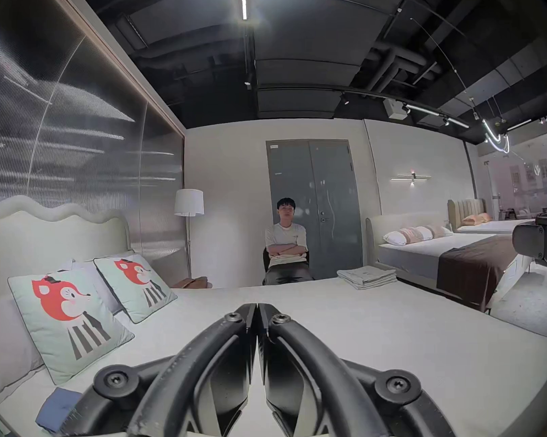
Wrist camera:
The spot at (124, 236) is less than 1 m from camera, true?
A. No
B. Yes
A. No
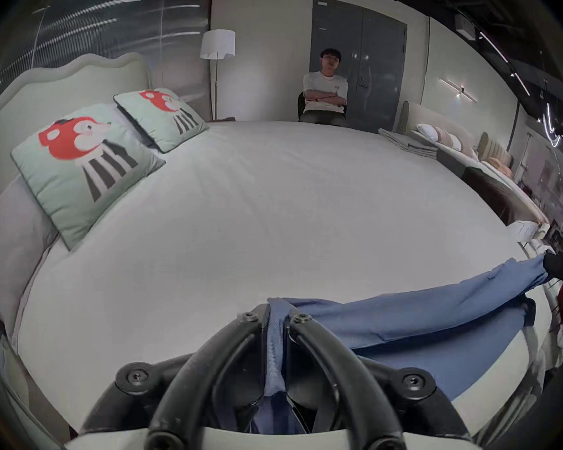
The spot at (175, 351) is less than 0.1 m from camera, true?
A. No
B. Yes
A. No
